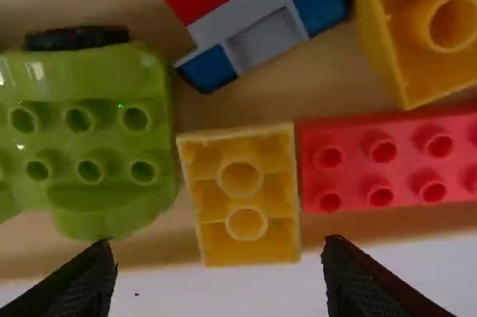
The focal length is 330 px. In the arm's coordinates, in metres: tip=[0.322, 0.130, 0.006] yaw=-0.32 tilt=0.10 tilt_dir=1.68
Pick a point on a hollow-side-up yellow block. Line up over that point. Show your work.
Hollow-side-up yellow block: at (245, 201)
Spot straight below the gripper: (221, 232)
Error right in the image: about 0.007 m
Error up in the image: about 0.013 m
Image right, in the arm's axes = (cos(yaw), sin(yaw)) = (cos(-0.32), sin(-0.32)) = (0.949, -0.315)
Image up, in the arm's axes = (-sin(yaw), cos(yaw)) = (0.315, 0.949)
Move = error right * image right + error up * image up = 0.007 * (0.949, -0.315) + 0.013 * (0.315, 0.949) = (0.011, 0.010) m
Target = tip + move = (0.322, 0.130) + (0.011, 0.010) = (0.333, 0.140) m
Distance to move = sqrt(0.011^2 + 0.010^2) = 0.015 m
Already lined up (within 0.02 m)? 0.015 < 0.02, so yes
